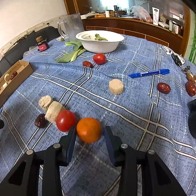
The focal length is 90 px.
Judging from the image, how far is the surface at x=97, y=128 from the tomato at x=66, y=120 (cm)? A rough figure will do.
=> The surface at x=97, y=128 and the tomato at x=66, y=120 sit about 4 cm from each other.
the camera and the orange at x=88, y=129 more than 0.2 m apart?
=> no
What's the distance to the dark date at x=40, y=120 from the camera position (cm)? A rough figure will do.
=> From where the picture was taken, the dark date at x=40, y=120 is about 13 cm away.
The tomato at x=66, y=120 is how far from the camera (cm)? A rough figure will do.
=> The camera sees the tomato at x=66, y=120 at a depth of 11 cm.
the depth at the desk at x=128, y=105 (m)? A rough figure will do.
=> From the viewpoint of this photo, the desk at x=128, y=105 is 0.15 m away.
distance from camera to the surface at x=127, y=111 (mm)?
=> The surface at x=127, y=111 is at a depth of 142 mm.
